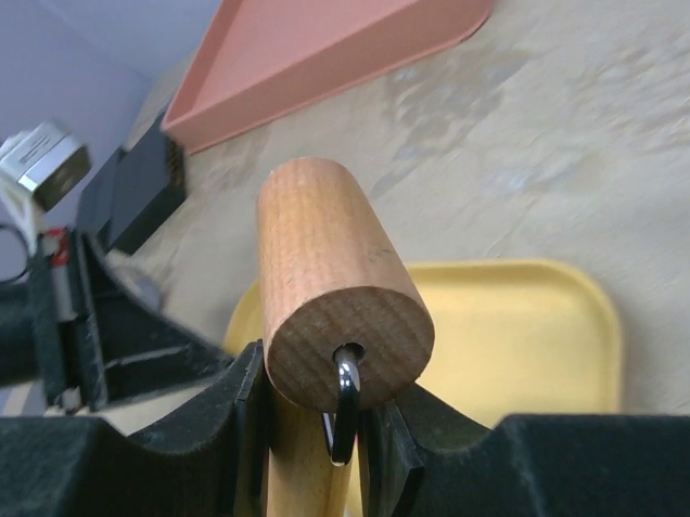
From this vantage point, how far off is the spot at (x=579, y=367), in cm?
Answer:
17 centimetres.
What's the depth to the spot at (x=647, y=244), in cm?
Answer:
18 centimetres.
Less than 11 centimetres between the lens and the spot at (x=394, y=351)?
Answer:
Yes.
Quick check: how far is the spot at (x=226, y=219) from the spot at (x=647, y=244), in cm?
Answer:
31 centimetres.
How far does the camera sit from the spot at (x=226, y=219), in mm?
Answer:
396 millimetres.
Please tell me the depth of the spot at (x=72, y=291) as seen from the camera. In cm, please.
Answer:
24 centimetres.
